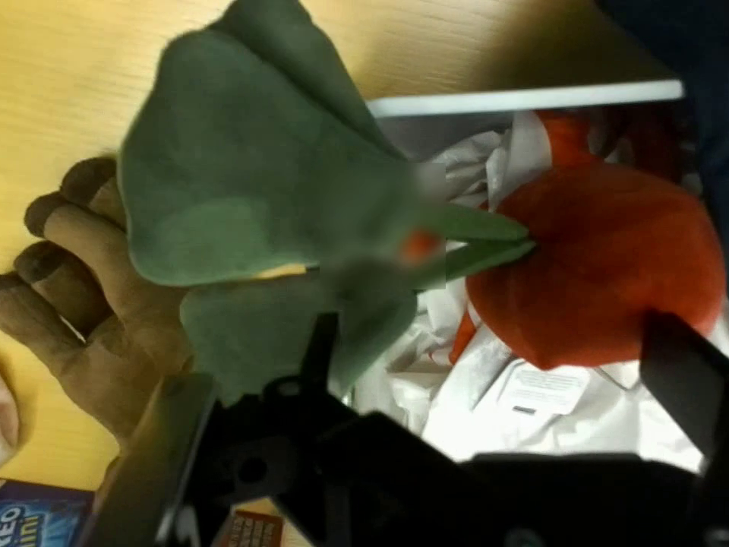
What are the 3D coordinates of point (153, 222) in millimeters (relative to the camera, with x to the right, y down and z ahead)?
(-53, -13, 145)

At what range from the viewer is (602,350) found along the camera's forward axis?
0.530 ft

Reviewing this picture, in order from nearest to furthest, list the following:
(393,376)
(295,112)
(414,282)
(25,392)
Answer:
(295,112) → (414,282) → (393,376) → (25,392)

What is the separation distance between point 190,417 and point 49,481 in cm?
38.2

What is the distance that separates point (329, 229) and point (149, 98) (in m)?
0.056

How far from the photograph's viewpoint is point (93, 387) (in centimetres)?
32.0

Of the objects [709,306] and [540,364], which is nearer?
[709,306]

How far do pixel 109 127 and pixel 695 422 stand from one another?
330mm

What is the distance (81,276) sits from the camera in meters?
0.340

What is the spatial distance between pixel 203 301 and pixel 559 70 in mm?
264

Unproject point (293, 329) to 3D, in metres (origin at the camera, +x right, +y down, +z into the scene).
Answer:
(-0.022, 0.018, 0.177)

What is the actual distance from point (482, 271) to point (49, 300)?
0.268 metres

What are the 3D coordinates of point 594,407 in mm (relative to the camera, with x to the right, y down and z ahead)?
(96, 56, 227)

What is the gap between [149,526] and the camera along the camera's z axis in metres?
0.076

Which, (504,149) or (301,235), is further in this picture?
(504,149)

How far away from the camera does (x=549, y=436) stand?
0.240 metres

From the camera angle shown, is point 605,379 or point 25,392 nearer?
point 605,379

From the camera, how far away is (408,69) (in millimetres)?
333

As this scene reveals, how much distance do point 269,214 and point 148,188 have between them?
0.031 metres

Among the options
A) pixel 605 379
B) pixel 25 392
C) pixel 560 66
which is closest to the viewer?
pixel 605 379

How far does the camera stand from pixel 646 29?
0.620 feet

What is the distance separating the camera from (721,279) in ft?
0.528

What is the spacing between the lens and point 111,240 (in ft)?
1.005
